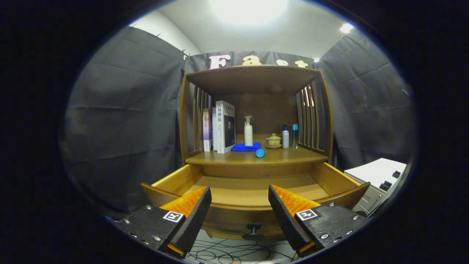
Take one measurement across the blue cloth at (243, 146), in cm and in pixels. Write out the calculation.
True size ~ 13.2 cm
Edge pixels: (233, 146), (260, 146)
Size in pixels = 260 - 233 = 27 px
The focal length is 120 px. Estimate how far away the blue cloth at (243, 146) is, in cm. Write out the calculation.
Distance from the camera = focal length * true size / size in pixels = 120 * 13.2 / 27 = 58.7 cm
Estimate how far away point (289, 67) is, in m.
0.33
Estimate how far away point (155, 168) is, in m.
0.79
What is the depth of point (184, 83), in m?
0.39
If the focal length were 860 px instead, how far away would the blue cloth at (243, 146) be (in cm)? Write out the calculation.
Distance from the camera = focal length * true size / size in pixels = 860 * 13.2 / 27 = 420.4 cm
